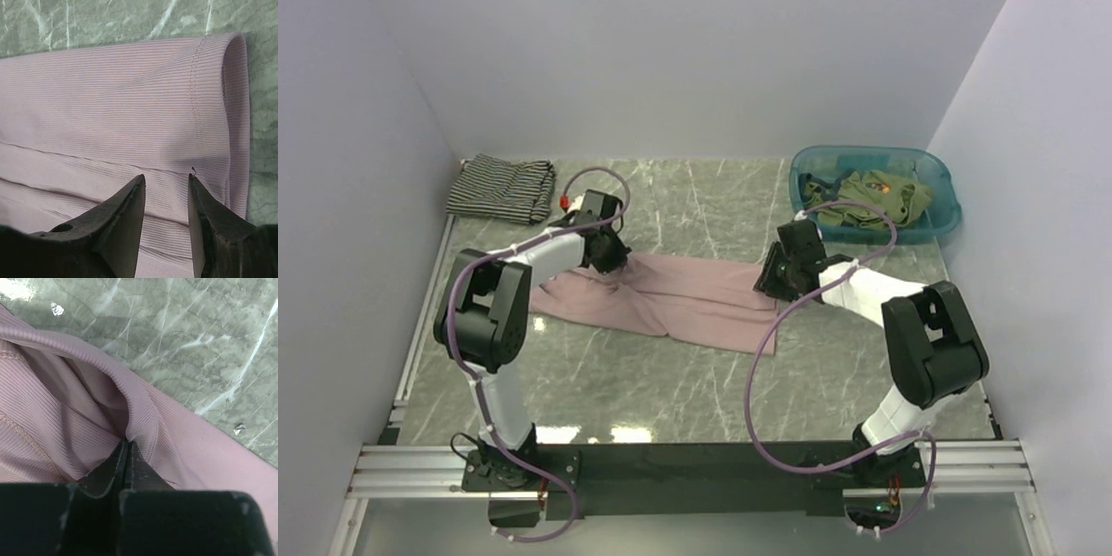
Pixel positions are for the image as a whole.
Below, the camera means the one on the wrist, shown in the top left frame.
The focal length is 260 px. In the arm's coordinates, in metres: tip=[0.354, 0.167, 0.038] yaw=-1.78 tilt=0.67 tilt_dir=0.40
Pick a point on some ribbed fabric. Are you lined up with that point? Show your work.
Ribbed fabric: at (91, 92)
Going straight down, the gripper lands at: (180, 168)
Offset right in the picture ≈ -0.067 m
Offset up in the picture ≈ 0.045 m
Picture right, in the arm's axes = (cos(yaw), sin(yaw)) = (cos(-1.78), sin(-1.78)) = (-0.208, -0.978)
Picture up, in the arm's axes = (-sin(yaw), cos(yaw)) = (0.978, -0.208)
Move = offset right × picture right + offset up × picture up = -0.067 × (-0.208, -0.978) + 0.045 × (0.978, -0.208) = (0.058, 0.056) m
Goal = tip + move = (0.354, 0.167) + (0.058, 0.056) = (0.412, 0.223) m
Distance to move = √(0.058² + 0.056²) = 0.081 m
Lined up (within 0.02 m)? 0.081 ≥ 0.02, so no
